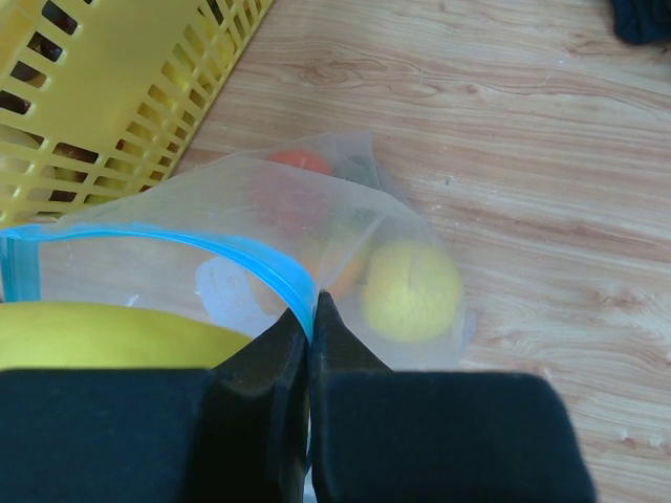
How far does the spot at (x=251, y=179) lie from the point of view of this shot? -> 37.3 cm
Can you tell how far the spot at (x=165, y=403) is from the camera? -> 3.2 cm
If I'm looking through this camera, how far away is the spot at (x=604, y=452)? -> 34.9 cm
Of the spot at (x=362, y=401) and the spot at (x=596, y=466), which is a longer way from the camera? -> the spot at (x=596, y=466)
Tell which is farther away: the spot at (x=554, y=21) or the spot at (x=26, y=174). -> the spot at (x=554, y=21)
